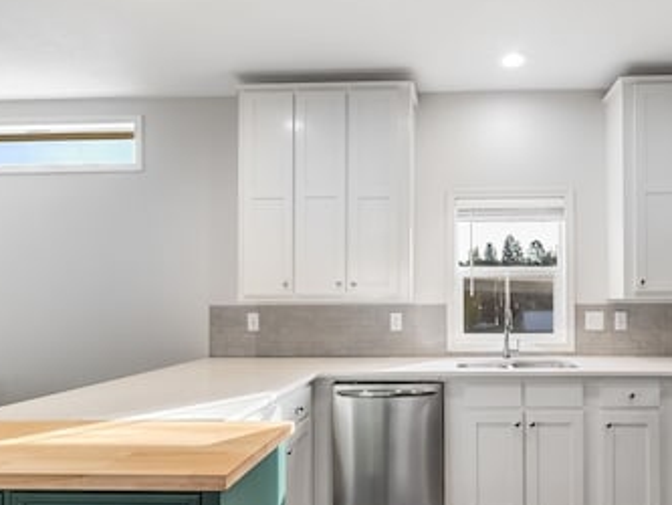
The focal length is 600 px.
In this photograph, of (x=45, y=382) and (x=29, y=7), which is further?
(x=45, y=382)

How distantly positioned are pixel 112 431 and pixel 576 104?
3293mm

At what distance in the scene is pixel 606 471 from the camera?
9.90ft

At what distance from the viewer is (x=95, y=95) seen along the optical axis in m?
4.20

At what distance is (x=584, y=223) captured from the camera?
12.3ft

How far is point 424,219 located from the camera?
3906 mm

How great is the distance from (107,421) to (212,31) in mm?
1993

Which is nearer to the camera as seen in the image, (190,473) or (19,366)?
(190,473)

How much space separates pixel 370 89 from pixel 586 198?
152cm

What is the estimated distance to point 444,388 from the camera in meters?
3.19

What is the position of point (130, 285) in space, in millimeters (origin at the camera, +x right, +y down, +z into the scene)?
(-1354, 234, 4166)

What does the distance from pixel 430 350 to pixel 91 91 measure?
2.74m

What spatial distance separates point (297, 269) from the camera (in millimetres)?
3625

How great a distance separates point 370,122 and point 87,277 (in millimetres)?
2168

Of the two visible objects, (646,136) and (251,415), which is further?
(646,136)

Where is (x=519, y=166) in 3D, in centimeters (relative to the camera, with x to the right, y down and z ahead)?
(119, -55, 384)

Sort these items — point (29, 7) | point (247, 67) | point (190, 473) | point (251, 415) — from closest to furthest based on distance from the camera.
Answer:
1. point (190, 473)
2. point (251, 415)
3. point (29, 7)
4. point (247, 67)

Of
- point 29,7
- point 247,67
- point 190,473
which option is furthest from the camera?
point 247,67

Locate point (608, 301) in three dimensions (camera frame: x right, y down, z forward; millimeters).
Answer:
(1731, 317, 3677)

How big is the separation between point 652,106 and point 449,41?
4.17 ft

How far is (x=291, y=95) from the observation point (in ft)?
12.1

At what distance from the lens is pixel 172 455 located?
1.57 m

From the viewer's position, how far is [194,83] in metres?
3.93
